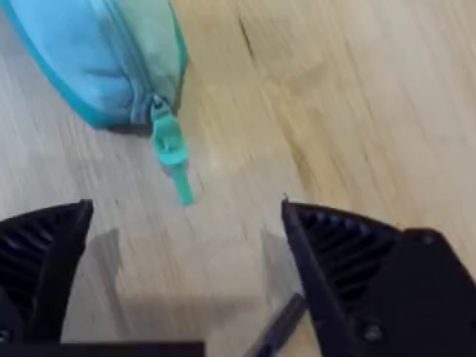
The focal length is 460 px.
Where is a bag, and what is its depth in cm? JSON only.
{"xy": [84, 1], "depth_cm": 20.8}
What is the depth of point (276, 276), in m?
0.282
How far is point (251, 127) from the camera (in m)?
0.297
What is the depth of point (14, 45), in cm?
29.5
